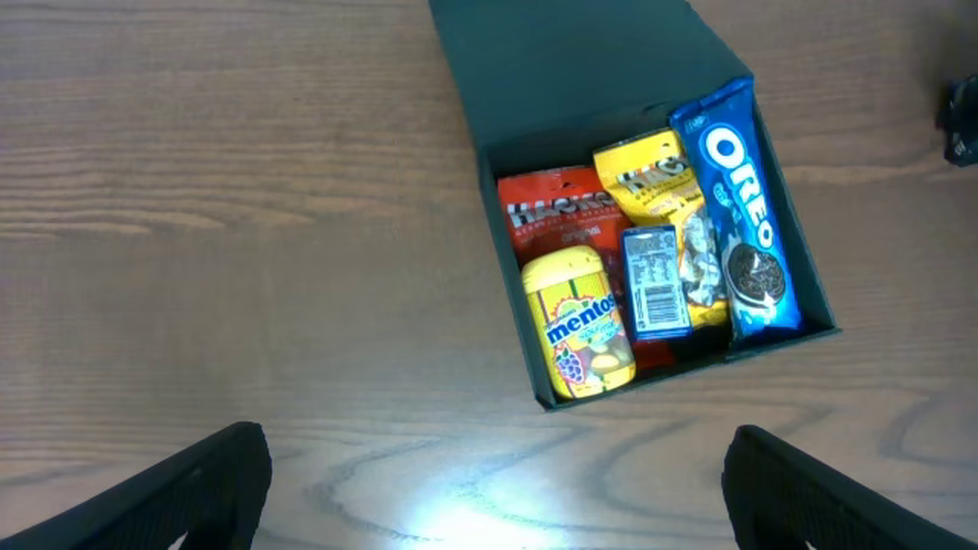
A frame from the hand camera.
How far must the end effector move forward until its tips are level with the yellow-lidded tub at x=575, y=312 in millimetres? 196 millimetres.
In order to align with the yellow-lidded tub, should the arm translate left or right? Right.
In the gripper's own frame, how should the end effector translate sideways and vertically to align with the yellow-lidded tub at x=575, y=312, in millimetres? 52 millimetres to the right, 84 millimetres down.
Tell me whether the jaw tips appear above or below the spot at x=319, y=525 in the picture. Above.
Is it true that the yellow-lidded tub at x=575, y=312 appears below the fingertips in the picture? No.
